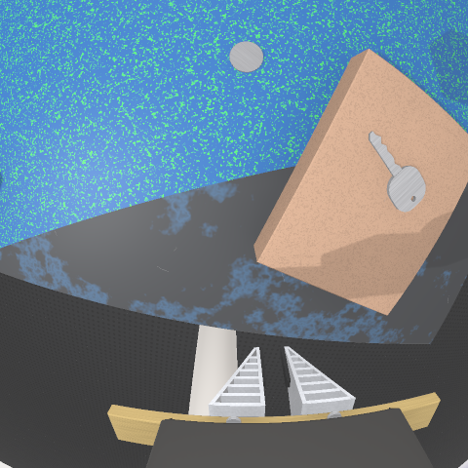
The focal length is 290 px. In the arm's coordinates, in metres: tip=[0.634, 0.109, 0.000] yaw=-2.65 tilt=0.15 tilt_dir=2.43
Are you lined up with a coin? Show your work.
Coin: pixel (246, 57)
Spot straight below the gripper: (258, 280)
Gap right in the image ≈ -0.008 m
Gap up in the image ≈ 0.155 m
Image right, in the arm's axes = (cos(yaw), sin(yaw)) = (cos(-2.65), sin(-2.65)) = (-0.882, -0.472)
Image up, in the arm's axes = (-sin(yaw), cos(yaw)) = (0.472, -0.882)
Move = gap right × image right + gap up × image up = -0.008 × (-0.882, -0.472) + 0.155 × (0.472, -0.882) = (0.080, -0.133) m
Goal = tip + move = (0.634, 0.109) + (0.080, -0.133) = (0.714, -0.024) m
Length of the move = √(0.080² + (-0.133)²) = 0.155 m
Lined up (within 0.02 m)? 0.155 ≥ 0.02, so no
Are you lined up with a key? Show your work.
Key: pixel (400, 178)
Spot straight below the gripper: (258, 280)
Gap right in the image ≈ 0.085 m
Gap up in the image ≈ 0.082 m
Image right, in the arm's axes = (cos(yaw), sin(yaw)) = (cos(-2.65), sin(-2.65)) = (-0.882, -0.472)
Image up, in the arm's axes = (-sin(yaw), cos(yaw)) = (0.472, -0.882)
Move = gap right × image right + gap up × image up = 0.085 × (-0.882, -0.472) + 0.082 × (0.472, -0.882) = (-0.036, -0.112) m
Goal = tip + move = (0.634, 0.109) + (-0.036, -0.112) = (0.598, -0.003) m
Length of the move = √((-0.036)² + (-0.112)²) = 0.118 m
Lined up (within 0.02 m)? 0.118 ≥ 0.02, so no
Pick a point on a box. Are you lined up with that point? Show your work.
Box: pixel (347, 189)
Spot straight below the gripper: (258, 280)
Gap right in the image ≈ 0.050 m
Gap up in the image ≈ 0.074 m
Image right, in the arm's axes = (cos(yaw), sin(yaw)) = (cos(-2.65), sin(-2.65)) = (-0.882, -0.472)
Image up, in the arm's axes = (-sin(yaw), cos(yaw)) = (0.472, -0.882)
Move = gap right × image right + gap up × image up = 0.050 × (-0.882, -0.472) + 0.074 × (0.472, -0.882) = (-0.009, -0.089) m
Goal = tip + move = (0.634, 0.109) + (-0.009, -0.089) = (0.625, 0.020) m
Length of the move = √((-0.009)² + (-0.089)²) = 0.089 m
Lined up (within 0.02 m)? 0.089 ≥ 0.02, so no
